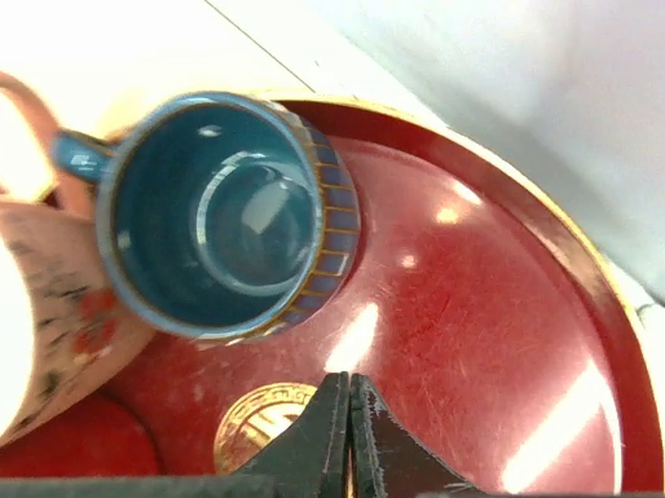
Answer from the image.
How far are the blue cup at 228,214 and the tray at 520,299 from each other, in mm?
Approximately 122 mm.
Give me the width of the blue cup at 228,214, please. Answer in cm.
Roughly 8.4 cm.
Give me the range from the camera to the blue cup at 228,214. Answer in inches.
The blue cup at 228,214 sits about 8.8 in away.
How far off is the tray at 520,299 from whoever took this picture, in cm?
Somewhere near 22.7 cm.
